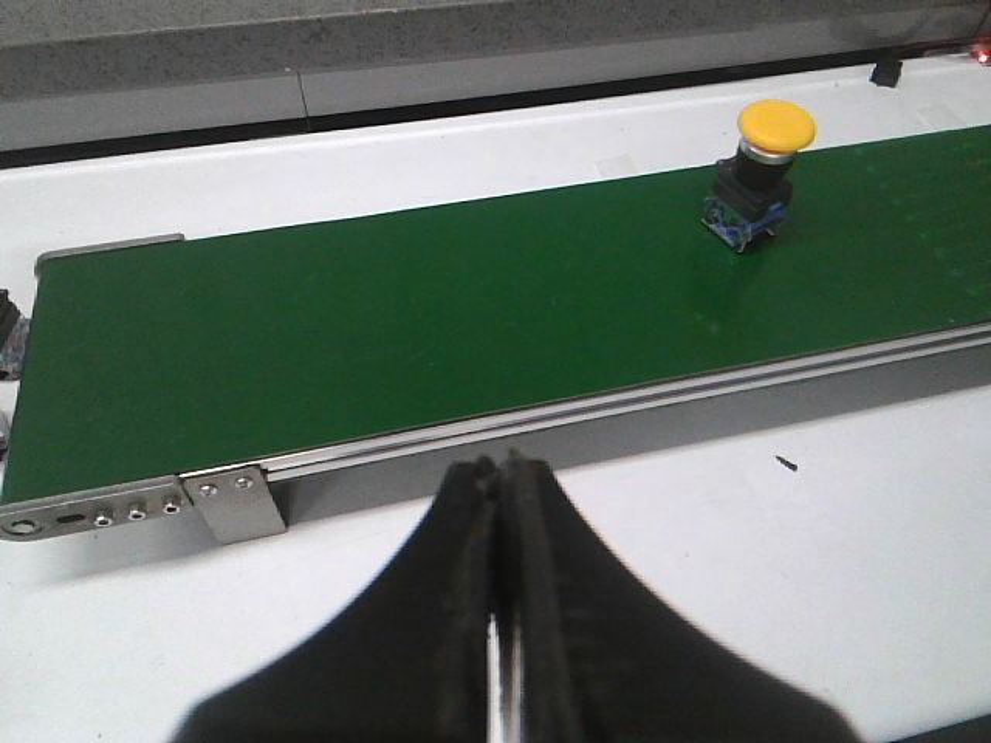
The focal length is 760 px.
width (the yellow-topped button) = 0.036 m.
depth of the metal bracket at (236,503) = 0.358 m.
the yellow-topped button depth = 0.376 m.
